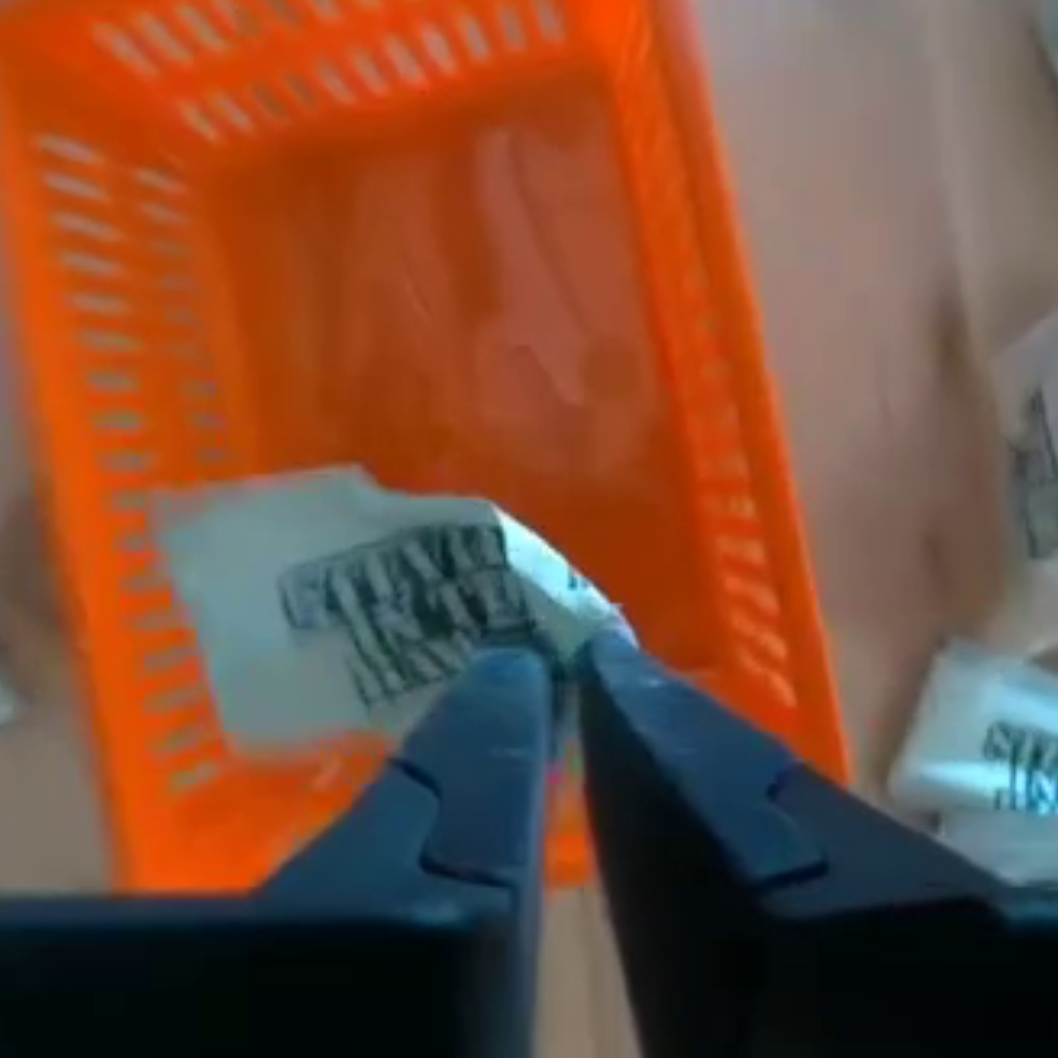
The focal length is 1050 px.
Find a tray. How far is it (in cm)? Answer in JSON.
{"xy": [149, 101], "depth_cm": 19.3}
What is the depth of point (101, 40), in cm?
17.6
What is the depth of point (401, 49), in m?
0.193
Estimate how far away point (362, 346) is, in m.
0.213
